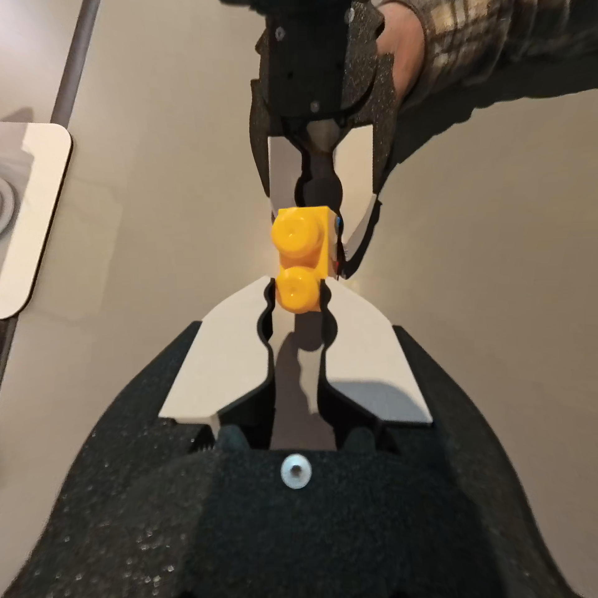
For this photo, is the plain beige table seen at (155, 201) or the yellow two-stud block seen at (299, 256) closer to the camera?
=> the yellow two-stud block
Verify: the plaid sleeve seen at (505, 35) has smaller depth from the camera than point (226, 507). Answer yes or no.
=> no
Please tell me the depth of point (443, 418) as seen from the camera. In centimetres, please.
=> 6.4 cm
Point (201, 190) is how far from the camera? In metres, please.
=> 0.266 m
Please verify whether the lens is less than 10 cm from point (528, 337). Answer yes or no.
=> no
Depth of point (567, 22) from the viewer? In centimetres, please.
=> 20.2 cm
